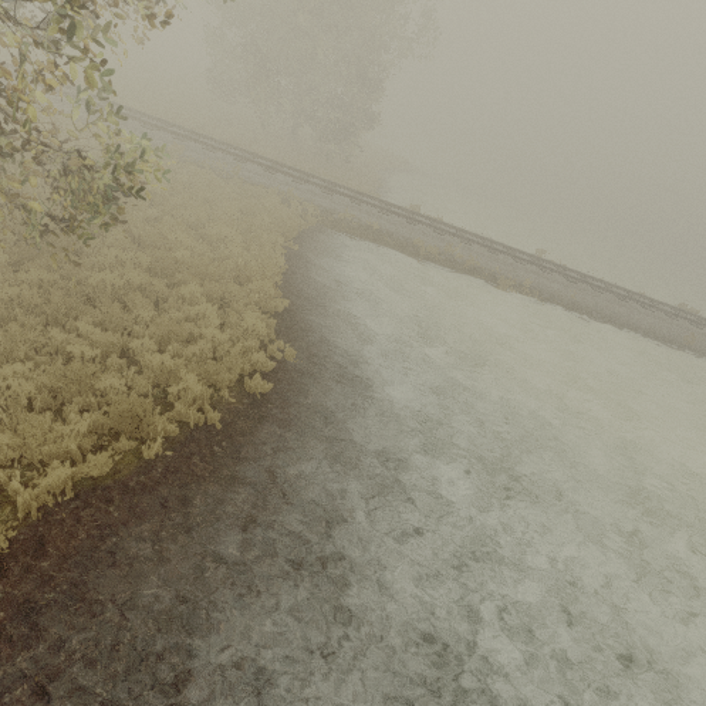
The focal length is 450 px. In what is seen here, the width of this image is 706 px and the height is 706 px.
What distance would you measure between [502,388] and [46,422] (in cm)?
1081

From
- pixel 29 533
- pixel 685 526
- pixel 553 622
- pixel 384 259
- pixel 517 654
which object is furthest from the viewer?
pixel 384 259

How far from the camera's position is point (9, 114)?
6.66 m

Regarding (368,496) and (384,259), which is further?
(384,259)

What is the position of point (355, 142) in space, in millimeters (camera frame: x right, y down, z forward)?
(157, -12658, 28979)

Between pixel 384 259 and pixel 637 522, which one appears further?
pixel 384 259

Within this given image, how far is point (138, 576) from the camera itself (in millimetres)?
5204

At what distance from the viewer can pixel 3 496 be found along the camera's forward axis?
548 cm

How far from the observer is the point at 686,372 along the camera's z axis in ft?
68.8

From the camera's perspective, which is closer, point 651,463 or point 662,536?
point 662,536

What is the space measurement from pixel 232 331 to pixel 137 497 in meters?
4.51

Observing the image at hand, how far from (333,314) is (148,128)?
14.7 metres

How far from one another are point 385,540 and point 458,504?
1.90m

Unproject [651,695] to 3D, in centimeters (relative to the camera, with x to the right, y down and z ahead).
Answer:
(432, 496, 620)

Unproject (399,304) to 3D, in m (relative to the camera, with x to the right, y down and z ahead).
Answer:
(1.57, -1.57, 15.53)

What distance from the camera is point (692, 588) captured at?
8441 millimetres

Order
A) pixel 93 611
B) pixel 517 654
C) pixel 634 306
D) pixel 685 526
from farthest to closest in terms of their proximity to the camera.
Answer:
pixel 634 306 → pixel 685 526 → pixel 517 654 → pixel 93 611

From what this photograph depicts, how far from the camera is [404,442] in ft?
30.0

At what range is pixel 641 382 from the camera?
17.8 metres

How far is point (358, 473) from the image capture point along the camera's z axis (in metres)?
7.93

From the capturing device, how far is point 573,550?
820 cm

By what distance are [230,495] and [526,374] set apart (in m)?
10.8

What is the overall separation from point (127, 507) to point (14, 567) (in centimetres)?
133
